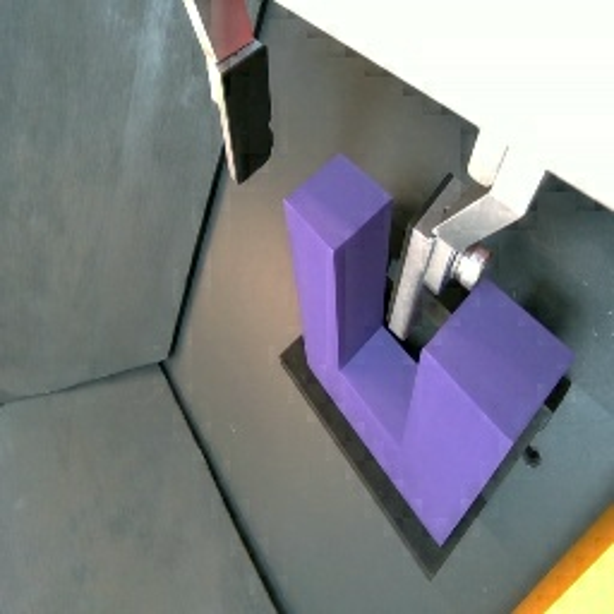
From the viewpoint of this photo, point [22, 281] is 370 mm away.
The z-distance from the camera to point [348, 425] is 209 mm.
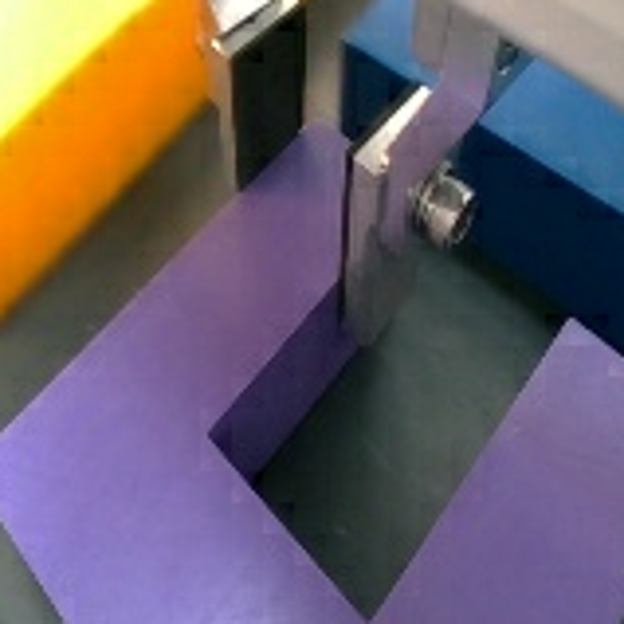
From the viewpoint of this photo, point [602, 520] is 117 mm away.
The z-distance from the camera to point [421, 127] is 122 mm.
